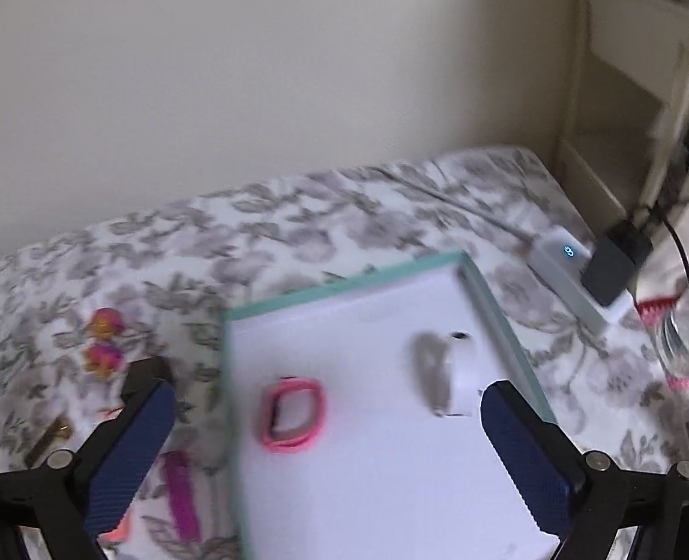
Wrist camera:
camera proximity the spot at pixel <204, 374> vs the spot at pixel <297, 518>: the spot at pixel <297, 518>
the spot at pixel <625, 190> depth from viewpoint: 38.0 cm
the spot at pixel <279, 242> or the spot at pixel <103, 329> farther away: the spot at pixel <279, 242>
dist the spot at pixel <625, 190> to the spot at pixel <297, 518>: 52.5 cm
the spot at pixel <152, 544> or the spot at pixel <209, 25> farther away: the spot at pixel <209, 25>
